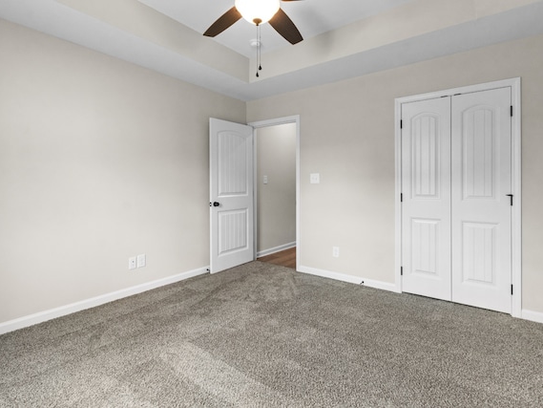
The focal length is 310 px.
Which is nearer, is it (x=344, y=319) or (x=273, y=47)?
(x=344, y=319)

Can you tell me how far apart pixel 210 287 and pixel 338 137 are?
2234 millimetres

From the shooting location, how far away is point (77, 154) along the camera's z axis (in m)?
2.69

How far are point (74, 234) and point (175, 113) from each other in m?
1.65

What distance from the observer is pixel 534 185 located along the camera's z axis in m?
2.48

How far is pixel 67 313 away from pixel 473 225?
3.69 m

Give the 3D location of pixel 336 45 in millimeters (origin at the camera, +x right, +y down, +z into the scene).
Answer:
(615, -1501, 2894)

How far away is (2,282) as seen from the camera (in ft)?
7.58

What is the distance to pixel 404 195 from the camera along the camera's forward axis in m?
3.13

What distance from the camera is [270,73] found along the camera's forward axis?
339 cm

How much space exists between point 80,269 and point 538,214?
3.92 metres

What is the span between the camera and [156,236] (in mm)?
3336

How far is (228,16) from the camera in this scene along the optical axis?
211 centimetres

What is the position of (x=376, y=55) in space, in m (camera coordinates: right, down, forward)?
(0.98, -1.38, 2.85)

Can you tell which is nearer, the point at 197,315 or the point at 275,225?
the point at 197,315

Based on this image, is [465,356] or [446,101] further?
[446,101]

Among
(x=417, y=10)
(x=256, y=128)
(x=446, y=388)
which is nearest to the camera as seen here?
(x=446, y=388)

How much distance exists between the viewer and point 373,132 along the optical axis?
3303 mm

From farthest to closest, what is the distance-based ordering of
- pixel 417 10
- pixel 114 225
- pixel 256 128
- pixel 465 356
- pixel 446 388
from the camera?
pixel 256 128 → pixel 114 225 → pixel 417 10 → pixel 465 356 → pixel 446 388

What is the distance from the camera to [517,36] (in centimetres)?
249

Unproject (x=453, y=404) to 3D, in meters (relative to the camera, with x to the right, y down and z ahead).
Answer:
(0.92, 1.01, 1.54)

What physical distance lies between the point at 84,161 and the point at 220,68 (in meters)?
1.64

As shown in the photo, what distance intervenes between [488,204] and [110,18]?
11.4 feet
